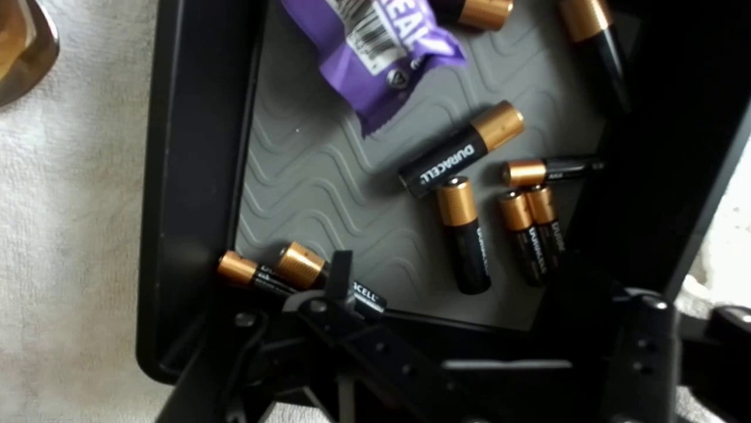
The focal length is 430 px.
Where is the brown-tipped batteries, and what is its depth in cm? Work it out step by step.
Location: (460, 151)
Edge pixels: (404, 185), (518, 110)
Size in the image = √((518 − 404)² + (185 − 110)²) = 136 px
Actual size ≈ 4.9 cm
Depth = focal length × actual size ÷ size in the image = 430 × 4.9 ÷ 136 = 15.5 cm
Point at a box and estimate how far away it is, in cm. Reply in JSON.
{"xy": [191, 176], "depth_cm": 13.6}
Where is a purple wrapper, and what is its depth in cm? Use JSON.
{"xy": [376, 70], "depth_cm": 13.6}
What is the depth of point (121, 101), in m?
0.16
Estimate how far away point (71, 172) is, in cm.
16.8
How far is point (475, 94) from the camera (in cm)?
16.5
